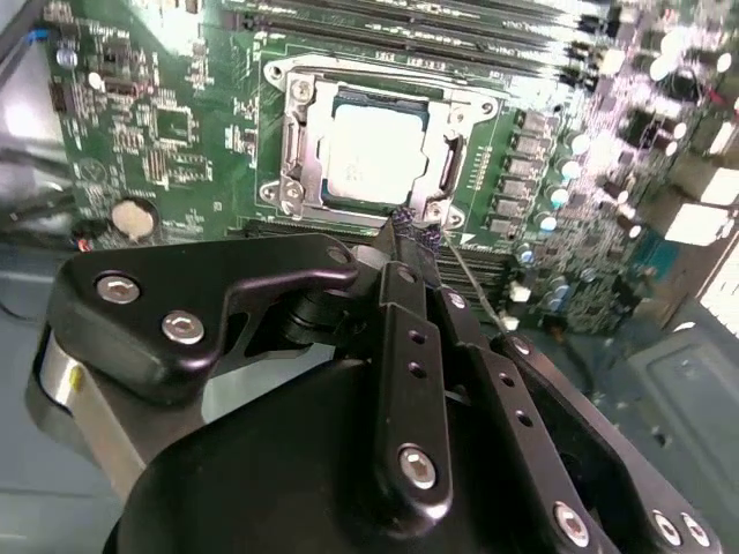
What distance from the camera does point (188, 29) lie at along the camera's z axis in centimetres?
18.7

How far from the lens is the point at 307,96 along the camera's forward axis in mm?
195

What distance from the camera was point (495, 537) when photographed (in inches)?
2.60

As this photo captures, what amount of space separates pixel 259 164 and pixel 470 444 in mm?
174

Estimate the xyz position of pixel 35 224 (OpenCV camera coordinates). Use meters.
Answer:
(-0.184, -0.028, 0.251)

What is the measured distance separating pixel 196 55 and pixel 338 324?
147mm

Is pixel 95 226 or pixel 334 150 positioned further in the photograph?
pixel 95 226

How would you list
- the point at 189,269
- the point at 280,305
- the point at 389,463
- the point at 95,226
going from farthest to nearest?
the point at 95,226
the point at 280,305
the point at 189,269
the point at 389,463

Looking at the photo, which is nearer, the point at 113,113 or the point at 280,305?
the point at 280,305

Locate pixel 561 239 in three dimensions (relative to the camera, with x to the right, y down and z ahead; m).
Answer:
(0.102, -0.019, 0.240)

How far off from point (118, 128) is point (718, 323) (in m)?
0.287

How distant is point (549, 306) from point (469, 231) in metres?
0.067

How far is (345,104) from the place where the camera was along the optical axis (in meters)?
0.196

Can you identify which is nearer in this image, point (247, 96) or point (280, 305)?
point (280, 305)

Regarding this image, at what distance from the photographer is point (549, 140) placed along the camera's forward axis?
0.211 meters

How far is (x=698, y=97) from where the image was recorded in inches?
7.29

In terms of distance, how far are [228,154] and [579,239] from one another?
183 mm

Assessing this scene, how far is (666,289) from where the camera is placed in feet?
0.772

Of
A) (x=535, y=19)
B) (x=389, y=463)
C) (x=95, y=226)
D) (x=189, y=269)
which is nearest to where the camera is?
(x=389, y=463)

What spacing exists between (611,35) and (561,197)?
7.1 centimetres

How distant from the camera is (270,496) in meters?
0.058

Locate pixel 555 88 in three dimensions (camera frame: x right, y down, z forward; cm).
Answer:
(8.2, -8.2, 19.9)

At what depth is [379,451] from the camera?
2.45 inches
